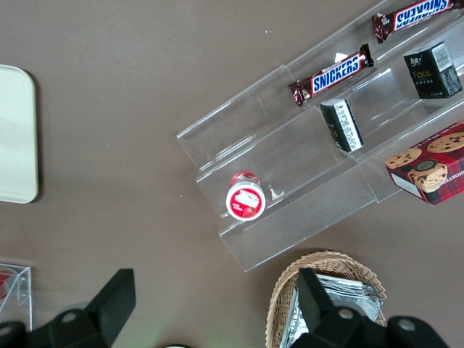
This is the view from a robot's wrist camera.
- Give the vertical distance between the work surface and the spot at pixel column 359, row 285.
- approx. 74 mm
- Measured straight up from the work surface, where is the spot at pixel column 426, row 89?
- approx. 117 mm
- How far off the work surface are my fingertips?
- approx. 402 mm
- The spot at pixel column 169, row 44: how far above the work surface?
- approx. 0 mm
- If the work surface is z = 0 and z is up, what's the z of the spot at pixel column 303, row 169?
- approx. 66 mm
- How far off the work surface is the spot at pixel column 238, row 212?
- approx. 173 mm
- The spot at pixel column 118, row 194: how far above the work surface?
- approx. 0 mm
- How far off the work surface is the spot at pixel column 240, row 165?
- approx. 81 mm
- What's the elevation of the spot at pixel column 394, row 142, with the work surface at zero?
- approx. 149 mm
